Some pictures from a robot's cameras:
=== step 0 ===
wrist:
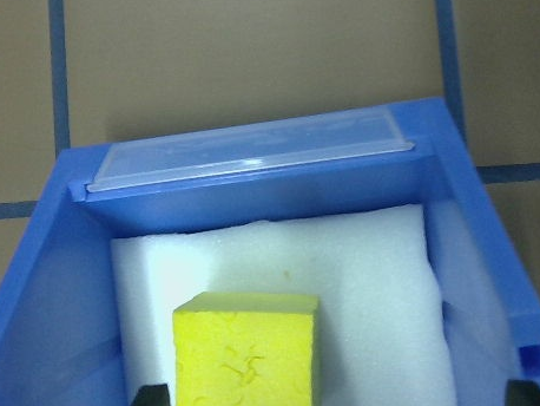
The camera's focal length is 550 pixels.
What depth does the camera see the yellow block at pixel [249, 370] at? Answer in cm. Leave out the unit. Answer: 22.8
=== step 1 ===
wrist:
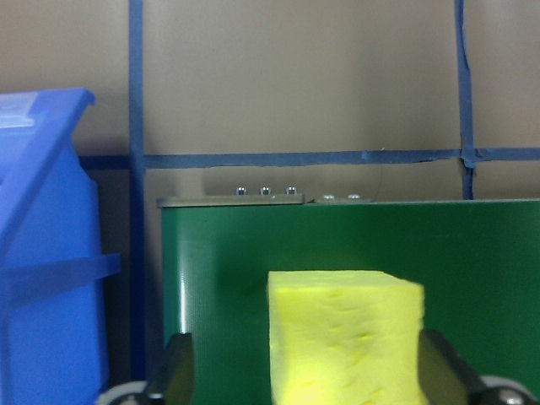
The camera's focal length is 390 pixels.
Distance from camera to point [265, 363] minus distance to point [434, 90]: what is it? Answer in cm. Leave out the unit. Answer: -8.4
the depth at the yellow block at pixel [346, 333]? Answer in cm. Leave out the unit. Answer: 17.2
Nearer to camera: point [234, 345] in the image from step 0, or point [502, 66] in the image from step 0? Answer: point [234, 345] in the image from step 0
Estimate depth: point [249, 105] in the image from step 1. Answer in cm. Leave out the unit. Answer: 31.3
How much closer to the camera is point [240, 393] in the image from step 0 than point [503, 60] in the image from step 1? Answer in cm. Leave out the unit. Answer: 9.1
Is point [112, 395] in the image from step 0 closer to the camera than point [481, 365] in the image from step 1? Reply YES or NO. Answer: NO.
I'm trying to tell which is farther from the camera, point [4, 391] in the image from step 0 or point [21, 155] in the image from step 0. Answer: point [21, 155] in the image from step 0
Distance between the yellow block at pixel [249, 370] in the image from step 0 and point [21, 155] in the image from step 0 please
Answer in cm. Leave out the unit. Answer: 21.1
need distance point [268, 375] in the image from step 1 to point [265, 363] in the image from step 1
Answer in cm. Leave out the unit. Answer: 0.8
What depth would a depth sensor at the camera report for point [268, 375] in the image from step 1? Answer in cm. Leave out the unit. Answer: 23.2
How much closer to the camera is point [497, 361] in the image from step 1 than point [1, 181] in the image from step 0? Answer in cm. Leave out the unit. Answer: 10.9
